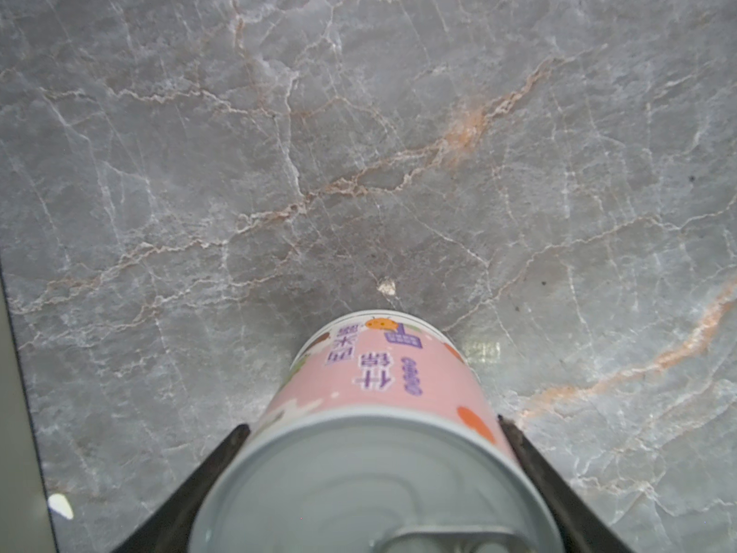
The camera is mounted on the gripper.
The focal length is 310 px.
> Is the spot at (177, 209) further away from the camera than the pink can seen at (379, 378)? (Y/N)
Y.
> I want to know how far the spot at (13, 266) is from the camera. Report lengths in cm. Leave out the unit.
12.2
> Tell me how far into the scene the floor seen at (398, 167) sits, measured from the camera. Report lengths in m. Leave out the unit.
0.110
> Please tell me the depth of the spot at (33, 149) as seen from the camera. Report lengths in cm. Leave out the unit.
11.4
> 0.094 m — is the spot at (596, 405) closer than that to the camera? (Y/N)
N.
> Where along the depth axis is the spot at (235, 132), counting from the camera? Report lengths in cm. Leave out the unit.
11.0
